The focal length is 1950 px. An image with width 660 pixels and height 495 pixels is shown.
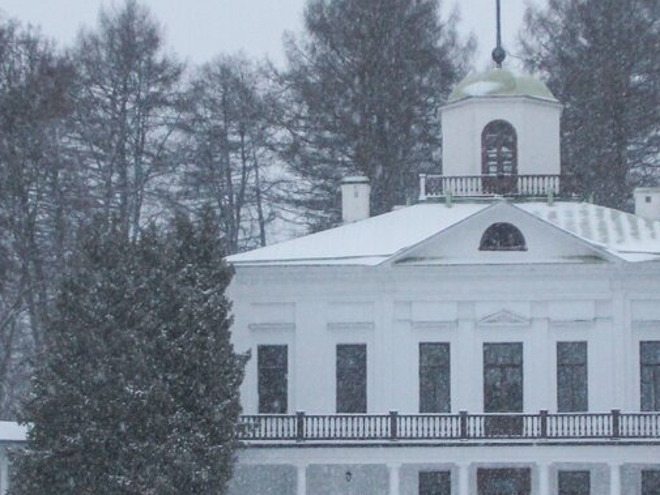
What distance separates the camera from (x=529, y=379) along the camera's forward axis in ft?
139

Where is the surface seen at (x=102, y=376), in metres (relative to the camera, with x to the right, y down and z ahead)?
(-4.44, 2.54, 38.69)

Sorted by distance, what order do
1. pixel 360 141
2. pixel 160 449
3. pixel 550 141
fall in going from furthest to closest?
1. pixel 360 141
2. pixel 550 141
3. pixel 160 449

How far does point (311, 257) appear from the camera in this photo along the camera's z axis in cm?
4329

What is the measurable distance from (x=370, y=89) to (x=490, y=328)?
15761 mm

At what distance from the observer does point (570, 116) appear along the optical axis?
5571 centimetres

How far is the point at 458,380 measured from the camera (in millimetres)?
42692

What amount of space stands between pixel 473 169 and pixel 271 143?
36.7 feet

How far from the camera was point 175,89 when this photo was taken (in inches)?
2204

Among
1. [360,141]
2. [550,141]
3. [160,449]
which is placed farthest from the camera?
[360,141]

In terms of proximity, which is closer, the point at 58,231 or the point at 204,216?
the point at 204,216

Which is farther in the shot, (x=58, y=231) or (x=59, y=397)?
(x=58, y=231)

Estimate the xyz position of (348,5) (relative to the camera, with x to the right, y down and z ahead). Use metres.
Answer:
(0.55, -7.20, 58.16)

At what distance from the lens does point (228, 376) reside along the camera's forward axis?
3976 cm

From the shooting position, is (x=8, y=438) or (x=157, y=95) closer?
(x=8, y=438)

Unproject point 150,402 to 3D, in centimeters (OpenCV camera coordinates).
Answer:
(-349, 304, 3854)

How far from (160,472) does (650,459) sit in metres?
10.1

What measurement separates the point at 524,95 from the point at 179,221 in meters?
10.2

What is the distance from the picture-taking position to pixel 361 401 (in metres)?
43.1

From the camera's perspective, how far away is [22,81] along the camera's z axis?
164 feet

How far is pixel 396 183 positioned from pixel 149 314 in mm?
17948

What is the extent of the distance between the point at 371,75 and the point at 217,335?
18.8 meters

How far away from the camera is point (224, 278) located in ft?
134
